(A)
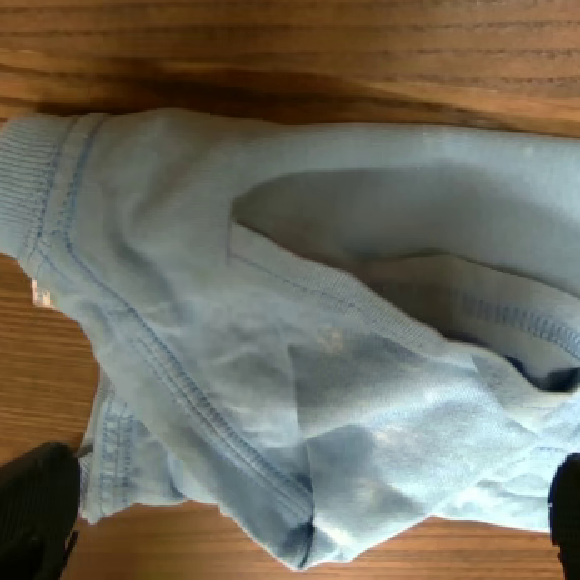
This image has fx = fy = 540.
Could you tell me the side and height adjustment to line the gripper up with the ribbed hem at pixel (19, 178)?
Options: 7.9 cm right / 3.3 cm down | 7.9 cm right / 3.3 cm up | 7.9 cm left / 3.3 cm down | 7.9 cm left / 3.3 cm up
7.9 cm left / 3.3 cm up
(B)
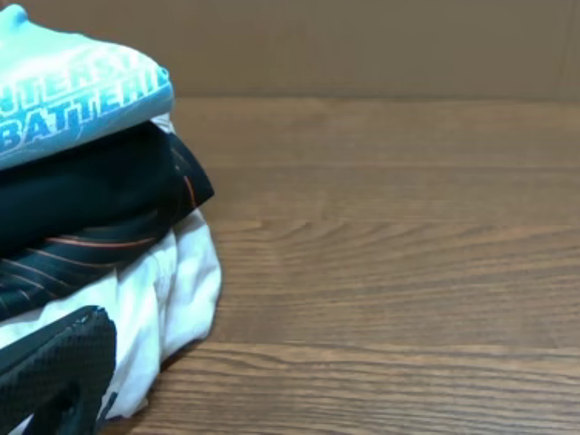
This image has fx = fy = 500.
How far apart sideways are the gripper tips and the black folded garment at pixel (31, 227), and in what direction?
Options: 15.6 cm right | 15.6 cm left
15.6 cm left
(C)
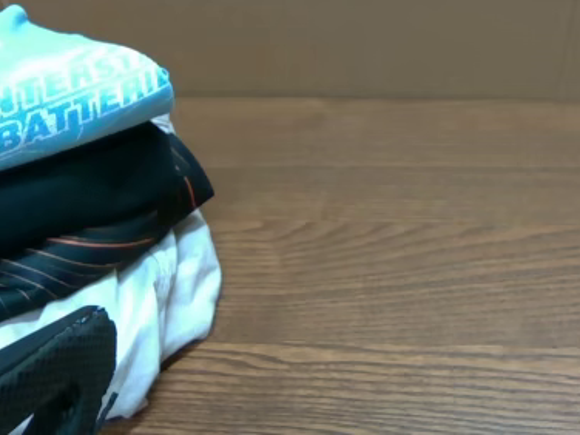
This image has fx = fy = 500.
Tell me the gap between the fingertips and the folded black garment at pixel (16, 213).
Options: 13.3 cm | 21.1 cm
21.1 cm
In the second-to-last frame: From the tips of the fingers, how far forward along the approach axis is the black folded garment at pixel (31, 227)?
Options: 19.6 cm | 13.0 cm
13.0 cm
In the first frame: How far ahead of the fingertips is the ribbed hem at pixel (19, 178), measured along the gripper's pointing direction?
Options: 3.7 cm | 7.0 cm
7.0 cm
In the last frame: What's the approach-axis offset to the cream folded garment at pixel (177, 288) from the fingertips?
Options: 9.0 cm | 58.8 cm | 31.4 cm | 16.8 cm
16.8 cm
